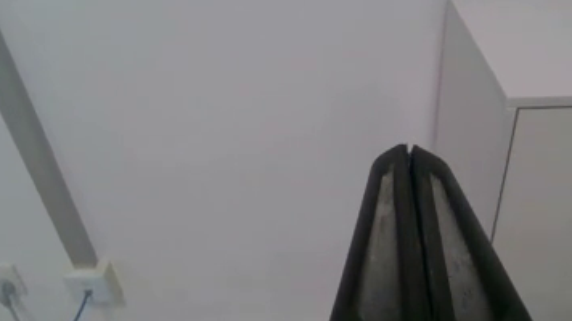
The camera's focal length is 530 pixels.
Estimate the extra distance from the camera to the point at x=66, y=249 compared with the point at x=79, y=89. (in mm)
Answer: 136 millimeters
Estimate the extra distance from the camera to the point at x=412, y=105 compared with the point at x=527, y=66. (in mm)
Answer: 264 millimeters
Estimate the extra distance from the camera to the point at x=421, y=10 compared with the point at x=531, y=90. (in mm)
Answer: 229 millimeters
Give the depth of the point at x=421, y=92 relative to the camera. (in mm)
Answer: 662 millimeters
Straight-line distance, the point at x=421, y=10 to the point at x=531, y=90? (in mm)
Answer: 261 millimeters
